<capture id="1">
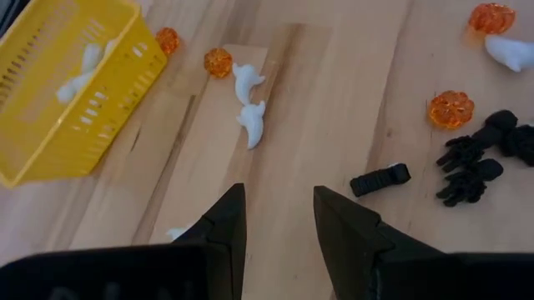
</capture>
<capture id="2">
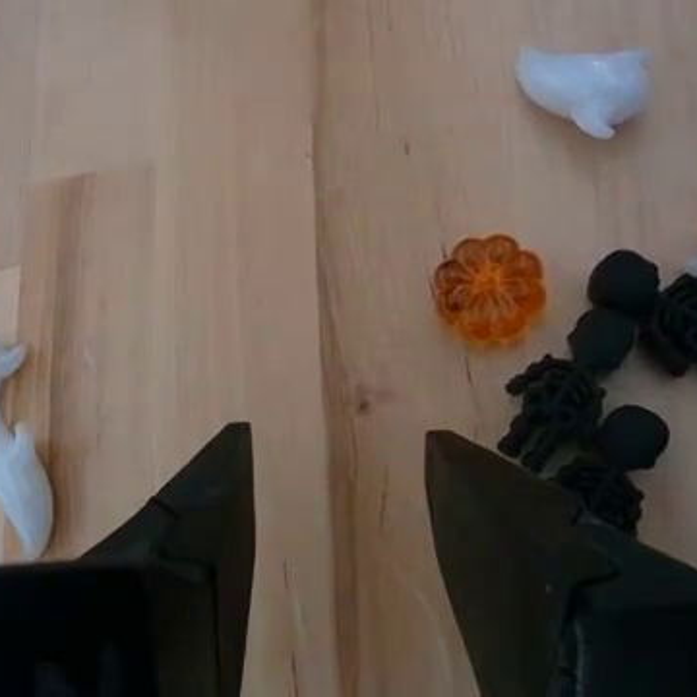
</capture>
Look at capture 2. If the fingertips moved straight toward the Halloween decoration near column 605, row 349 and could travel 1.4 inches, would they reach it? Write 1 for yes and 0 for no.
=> 0
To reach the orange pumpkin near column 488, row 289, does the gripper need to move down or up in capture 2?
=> up
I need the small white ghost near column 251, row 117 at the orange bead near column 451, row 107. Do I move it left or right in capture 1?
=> right
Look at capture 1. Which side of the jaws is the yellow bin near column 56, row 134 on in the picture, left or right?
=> left
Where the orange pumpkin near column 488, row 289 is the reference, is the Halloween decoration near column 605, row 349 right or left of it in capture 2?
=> right
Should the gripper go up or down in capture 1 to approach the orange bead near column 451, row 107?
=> up
